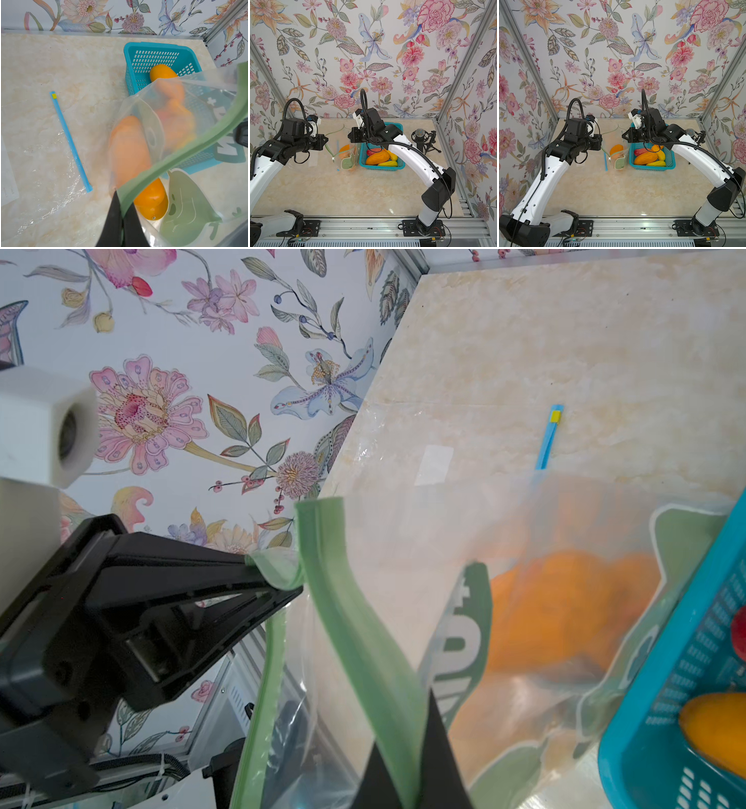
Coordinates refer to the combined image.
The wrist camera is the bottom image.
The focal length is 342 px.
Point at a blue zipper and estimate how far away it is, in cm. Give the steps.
Pixel: (548, 438)
Edge pixels: (540, 470), (558, 404)
Span in the image = sqrt((558 - 540)^2 + (470 - 404)^2) = 68 px
Physical span ≈ 7.7 cm
Depth = focal length * physical span / span in the image = 342 * 7.7 / 68 = 38.7 cm
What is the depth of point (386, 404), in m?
0.61
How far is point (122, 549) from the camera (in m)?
0.15
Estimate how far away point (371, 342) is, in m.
0.68
